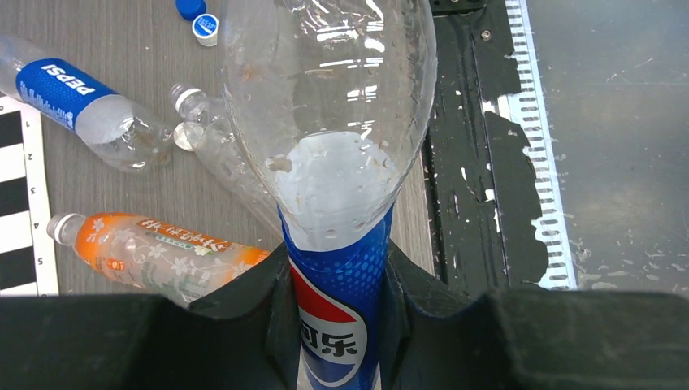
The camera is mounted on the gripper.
**Along the viewing direction, how far away is the spot at (605, 128)?**
37 centimeters.

**Checking: how far is the spot at (49, 19) from the spot at (572, 269)?**
62 centimeters.

**Quick check: how far is the spot at (605, 128) from the spot at (20, 45)?**
59 centimeters.

